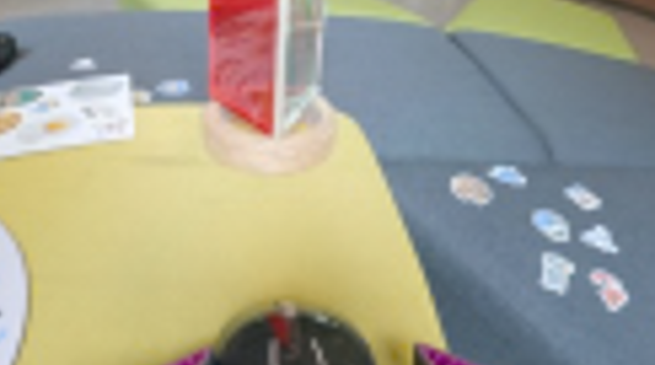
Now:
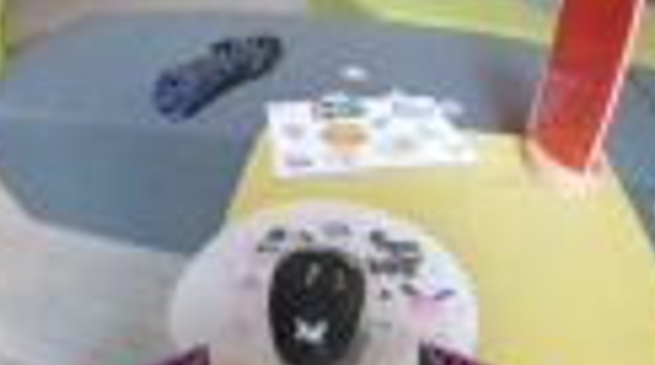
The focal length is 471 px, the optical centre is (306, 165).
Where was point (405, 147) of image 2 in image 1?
[51, 130]
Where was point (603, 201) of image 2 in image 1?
[325, 175]
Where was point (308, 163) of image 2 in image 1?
out of view
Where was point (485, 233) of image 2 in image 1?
[90, 232]
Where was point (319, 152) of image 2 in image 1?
out of view
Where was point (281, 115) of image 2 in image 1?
out of view
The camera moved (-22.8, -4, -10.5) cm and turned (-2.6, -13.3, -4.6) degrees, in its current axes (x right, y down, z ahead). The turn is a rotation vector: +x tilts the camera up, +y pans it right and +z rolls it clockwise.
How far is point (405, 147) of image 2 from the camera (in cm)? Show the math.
Same point in image 1: (51, 130)
Lens distortion: too large to triangulate
Depth ≈ 49.4 cm
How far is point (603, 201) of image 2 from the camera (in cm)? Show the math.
Same point in image 1: (325, 175)
Lens distortion: too large to triangulate
Depth ≈ 42.8 cm
